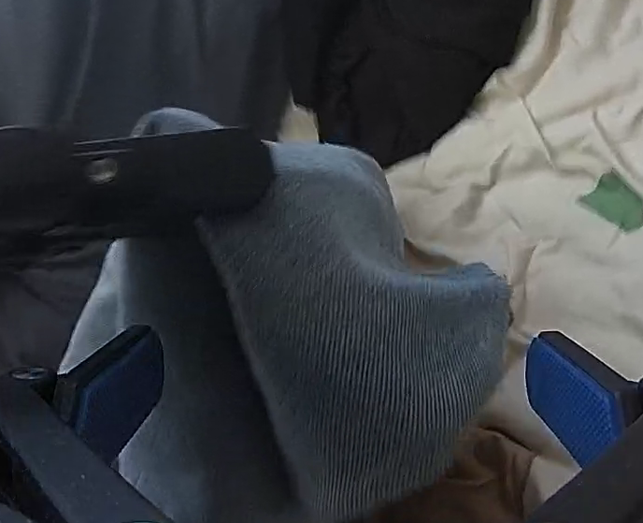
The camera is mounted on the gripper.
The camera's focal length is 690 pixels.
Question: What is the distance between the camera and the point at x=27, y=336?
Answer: About 62.4 centimeters

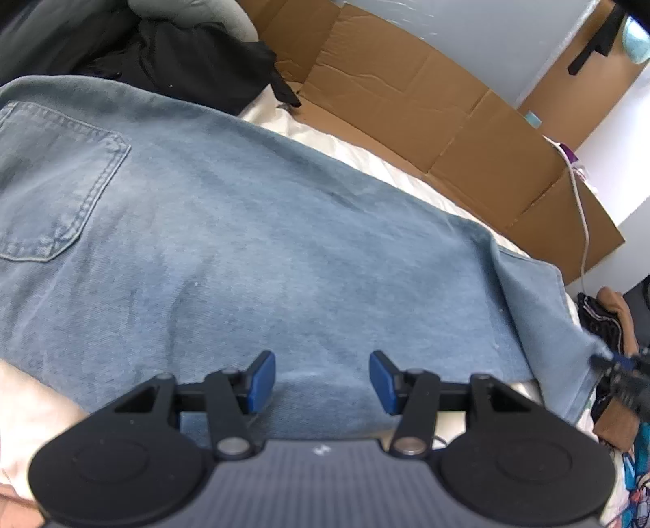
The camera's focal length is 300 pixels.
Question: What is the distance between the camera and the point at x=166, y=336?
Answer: About 15.6 centimeters

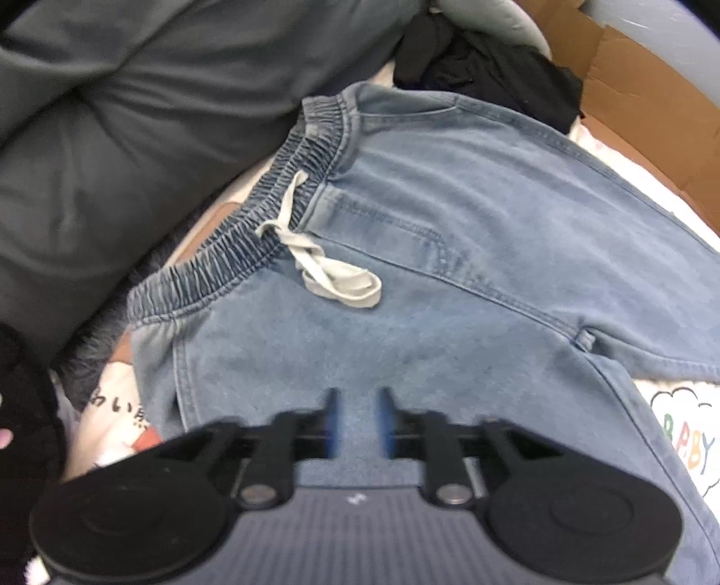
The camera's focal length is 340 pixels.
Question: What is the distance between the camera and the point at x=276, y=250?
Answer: About 27.6 centimeters

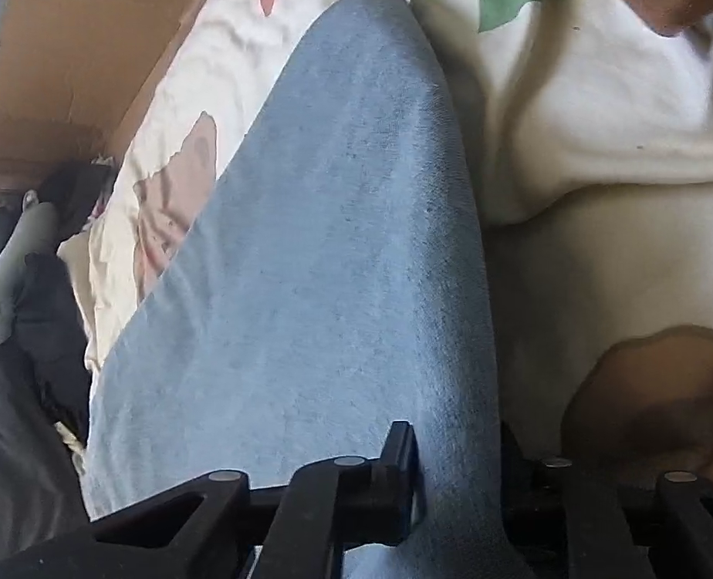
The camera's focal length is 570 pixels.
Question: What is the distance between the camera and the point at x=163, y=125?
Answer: About 53.2 centimeters

